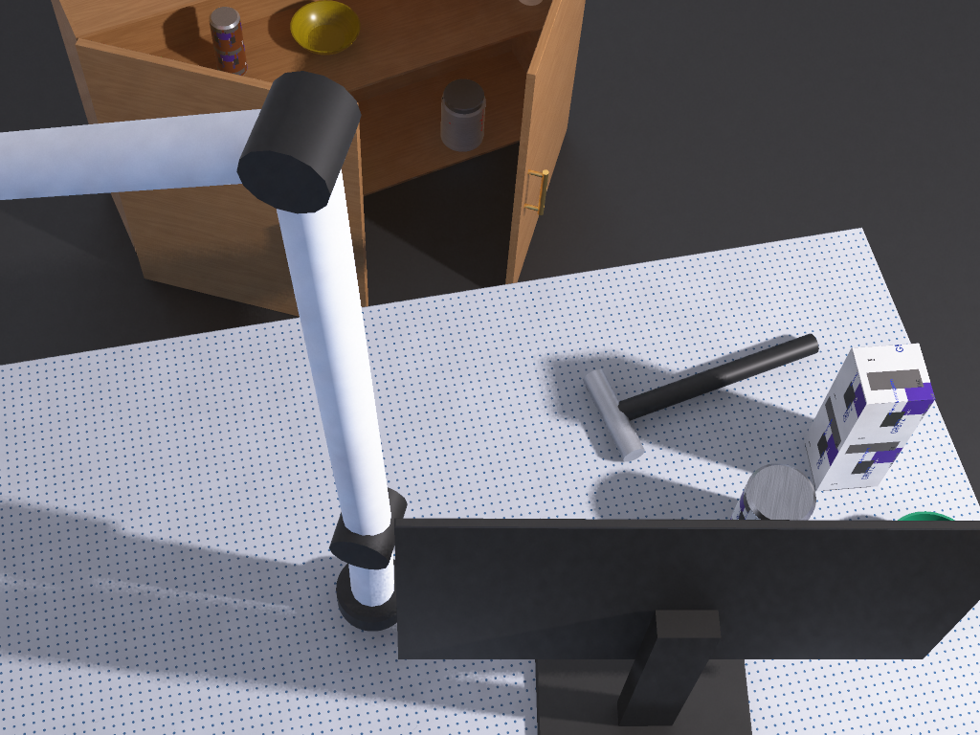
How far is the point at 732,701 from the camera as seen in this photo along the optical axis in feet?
4.849

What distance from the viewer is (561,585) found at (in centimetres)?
118.7

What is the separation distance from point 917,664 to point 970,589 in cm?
33.6

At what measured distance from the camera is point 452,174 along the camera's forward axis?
2.876 m

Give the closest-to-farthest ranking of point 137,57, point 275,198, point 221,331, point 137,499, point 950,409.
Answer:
point 275,198, point 137,499, point 221,331, point 137,57, point 950,409

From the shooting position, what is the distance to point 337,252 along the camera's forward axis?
3.095ft

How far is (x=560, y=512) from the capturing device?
158.6 cm

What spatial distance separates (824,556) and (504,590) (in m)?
0.263

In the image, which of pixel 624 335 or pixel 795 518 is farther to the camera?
pixel 624 335

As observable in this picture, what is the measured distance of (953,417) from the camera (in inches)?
104.31

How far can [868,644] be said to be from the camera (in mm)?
1331

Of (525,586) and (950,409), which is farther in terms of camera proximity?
(950,409)

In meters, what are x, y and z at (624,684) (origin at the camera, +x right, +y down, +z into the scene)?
(0.134, 0.315, 1.420)

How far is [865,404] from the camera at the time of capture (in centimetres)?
143.6

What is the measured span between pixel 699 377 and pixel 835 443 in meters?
0.188

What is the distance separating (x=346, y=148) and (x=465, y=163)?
2041 millimetres

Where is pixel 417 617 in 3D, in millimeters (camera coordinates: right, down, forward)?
(-63, 219, 1250)
